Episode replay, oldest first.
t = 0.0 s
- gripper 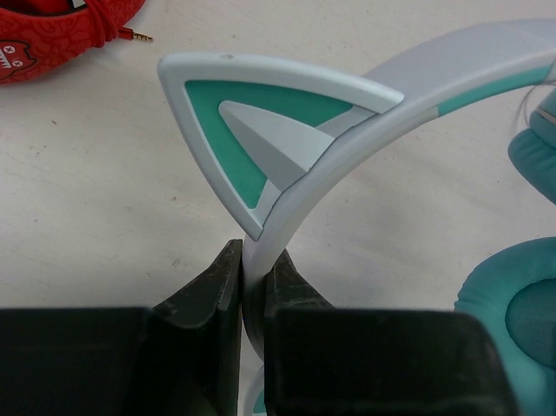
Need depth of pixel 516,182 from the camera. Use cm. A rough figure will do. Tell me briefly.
Somewhere near 33 cm.
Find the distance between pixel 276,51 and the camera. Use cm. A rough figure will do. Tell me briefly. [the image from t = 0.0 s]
28 cm from the camera.
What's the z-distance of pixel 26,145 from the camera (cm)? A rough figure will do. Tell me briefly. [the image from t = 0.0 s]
Approximately 22 cm.
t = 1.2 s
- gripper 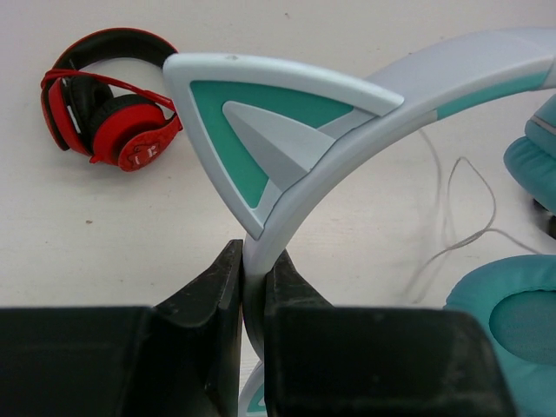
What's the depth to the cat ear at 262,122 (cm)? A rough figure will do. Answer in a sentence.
It's roughly 8 cm from the lens.
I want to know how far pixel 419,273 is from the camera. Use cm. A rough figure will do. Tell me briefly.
Roughly 46 cm from the viewpoint.
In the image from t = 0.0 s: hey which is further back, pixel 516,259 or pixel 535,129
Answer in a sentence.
My answer is pixel 516,259.
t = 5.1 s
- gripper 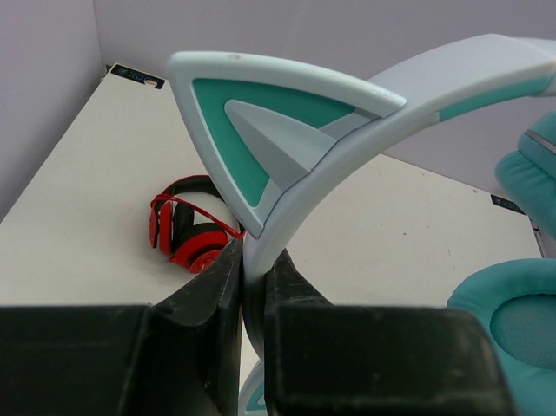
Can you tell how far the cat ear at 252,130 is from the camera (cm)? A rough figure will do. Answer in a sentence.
It's 8 cm away.
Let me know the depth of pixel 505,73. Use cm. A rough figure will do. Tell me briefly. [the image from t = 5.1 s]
Roughly 7 cm.
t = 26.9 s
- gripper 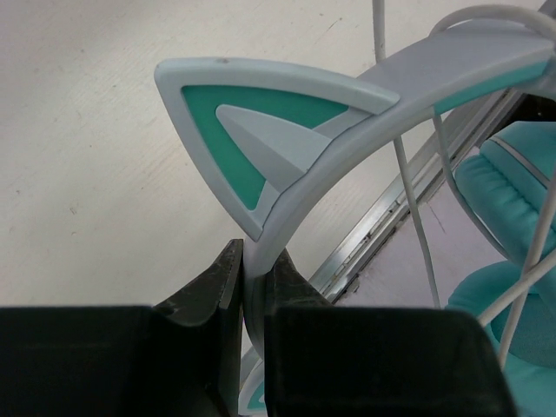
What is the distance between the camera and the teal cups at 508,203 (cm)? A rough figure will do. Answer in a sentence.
I'd estimate 11 cm.
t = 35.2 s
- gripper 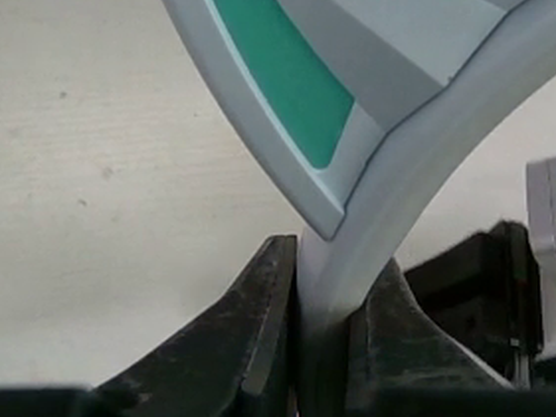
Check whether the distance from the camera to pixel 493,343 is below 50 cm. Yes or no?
yes
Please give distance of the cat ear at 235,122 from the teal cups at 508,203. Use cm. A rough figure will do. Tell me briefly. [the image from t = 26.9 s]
About 9 cm, straight-line.
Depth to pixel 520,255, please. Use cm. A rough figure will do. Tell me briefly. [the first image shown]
Roughly 16 cm.
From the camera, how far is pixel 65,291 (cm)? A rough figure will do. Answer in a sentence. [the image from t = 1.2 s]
Pixel 65,291 sits about 38 cm away.
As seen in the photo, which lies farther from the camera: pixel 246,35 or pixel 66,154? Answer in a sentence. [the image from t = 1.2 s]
Pixel 246,35 is farther.
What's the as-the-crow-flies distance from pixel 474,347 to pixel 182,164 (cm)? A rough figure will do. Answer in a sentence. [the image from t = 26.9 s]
I'd say 30 cm.
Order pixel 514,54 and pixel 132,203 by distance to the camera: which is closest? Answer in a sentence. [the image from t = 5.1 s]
It's pixel 514,54.
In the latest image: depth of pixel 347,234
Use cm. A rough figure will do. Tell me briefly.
Maybe 10 cm.
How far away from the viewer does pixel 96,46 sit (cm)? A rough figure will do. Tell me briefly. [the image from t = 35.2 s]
Depth: 41 cm.
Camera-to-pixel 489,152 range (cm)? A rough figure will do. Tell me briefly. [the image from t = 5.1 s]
Around 80 cm.
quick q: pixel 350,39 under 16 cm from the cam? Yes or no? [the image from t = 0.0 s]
no
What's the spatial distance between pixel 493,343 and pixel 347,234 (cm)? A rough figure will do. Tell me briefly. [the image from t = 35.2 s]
Estimated: 24 cm.
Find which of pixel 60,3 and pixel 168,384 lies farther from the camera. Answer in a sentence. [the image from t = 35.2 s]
Pixel 60,3 is further away.
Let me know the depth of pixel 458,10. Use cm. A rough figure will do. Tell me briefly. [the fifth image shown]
About 8 cm.
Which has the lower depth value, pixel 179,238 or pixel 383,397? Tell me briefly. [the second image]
Pixel 383,397, by the look of it.
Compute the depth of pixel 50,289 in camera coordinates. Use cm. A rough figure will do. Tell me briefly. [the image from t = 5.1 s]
49 cm.
